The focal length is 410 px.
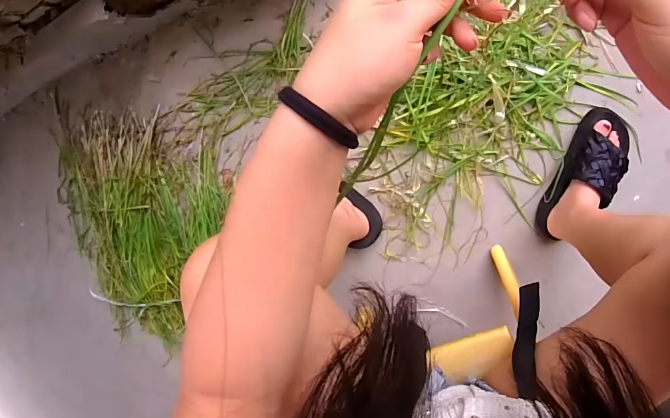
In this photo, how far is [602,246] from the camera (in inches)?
15.50

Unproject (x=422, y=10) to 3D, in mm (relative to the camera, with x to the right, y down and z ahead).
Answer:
(42, -101, 185)

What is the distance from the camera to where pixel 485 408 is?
0.927 feet

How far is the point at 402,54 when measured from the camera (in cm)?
18.0

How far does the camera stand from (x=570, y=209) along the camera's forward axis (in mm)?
553

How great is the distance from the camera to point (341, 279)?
0.795 metres

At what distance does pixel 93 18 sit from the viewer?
53.9 centimetres

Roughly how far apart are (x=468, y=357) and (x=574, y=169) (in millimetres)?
344

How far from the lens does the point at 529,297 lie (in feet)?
1.678

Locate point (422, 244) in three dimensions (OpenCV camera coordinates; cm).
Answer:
(16.2, 6.6, 74.4)

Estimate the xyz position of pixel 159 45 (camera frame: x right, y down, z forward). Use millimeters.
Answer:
(-381, -347, 764)

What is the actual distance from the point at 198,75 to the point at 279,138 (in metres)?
0.644

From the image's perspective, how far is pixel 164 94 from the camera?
0.784 m

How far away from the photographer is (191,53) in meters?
0.743
